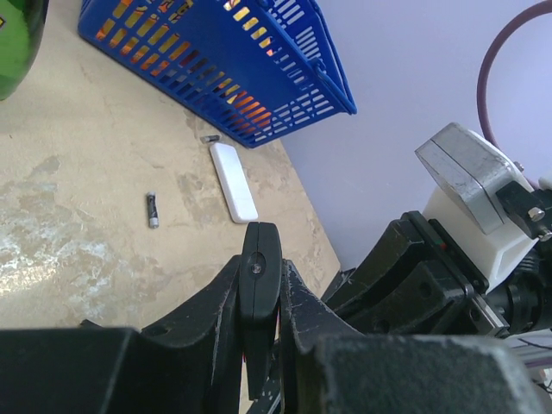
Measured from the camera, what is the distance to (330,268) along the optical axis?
0.744 metres

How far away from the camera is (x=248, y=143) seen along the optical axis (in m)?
0.624

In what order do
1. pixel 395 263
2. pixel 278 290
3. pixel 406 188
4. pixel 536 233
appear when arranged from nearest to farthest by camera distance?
pixel 278 290
pixel 536 233
pixel 395 263
pixel 406 188

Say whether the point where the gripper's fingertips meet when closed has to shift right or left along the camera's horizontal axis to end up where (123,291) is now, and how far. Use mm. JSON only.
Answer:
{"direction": "left", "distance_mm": 144}

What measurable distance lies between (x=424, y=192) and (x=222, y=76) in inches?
19.16

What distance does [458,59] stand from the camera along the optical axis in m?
0.640

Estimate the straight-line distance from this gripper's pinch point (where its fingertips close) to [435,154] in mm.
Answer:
102

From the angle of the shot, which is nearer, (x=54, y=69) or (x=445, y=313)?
(x=445, y=313)

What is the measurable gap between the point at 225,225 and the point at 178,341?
435 millimetres

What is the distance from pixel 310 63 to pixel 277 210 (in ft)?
0.913

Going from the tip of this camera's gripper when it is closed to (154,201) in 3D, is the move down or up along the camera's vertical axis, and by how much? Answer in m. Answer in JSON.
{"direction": "up", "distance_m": 0.034}

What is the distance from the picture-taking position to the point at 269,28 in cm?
40.1

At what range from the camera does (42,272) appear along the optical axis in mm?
271

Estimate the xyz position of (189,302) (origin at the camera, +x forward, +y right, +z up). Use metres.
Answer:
(0.093, -0.026, -0.026)

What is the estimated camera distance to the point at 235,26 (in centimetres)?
40.1

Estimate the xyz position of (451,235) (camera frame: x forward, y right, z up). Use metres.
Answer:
(0.203, 0.103, -0.016)

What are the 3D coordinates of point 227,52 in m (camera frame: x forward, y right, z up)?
(0.435, -0.071, 0.205)

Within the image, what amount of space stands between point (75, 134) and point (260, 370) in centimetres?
33.6

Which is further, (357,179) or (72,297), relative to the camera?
(357,179)

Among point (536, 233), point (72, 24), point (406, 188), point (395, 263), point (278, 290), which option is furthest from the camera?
point (406, 188)

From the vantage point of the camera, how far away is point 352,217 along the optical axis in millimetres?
796

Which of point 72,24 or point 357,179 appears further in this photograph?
point 357,179

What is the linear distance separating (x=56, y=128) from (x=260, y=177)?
356mm

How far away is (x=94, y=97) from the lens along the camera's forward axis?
0.384 metres

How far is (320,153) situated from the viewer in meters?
0.792

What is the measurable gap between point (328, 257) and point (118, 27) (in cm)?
56.8

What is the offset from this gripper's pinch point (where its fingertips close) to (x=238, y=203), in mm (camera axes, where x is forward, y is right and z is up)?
(365, -57, 34)
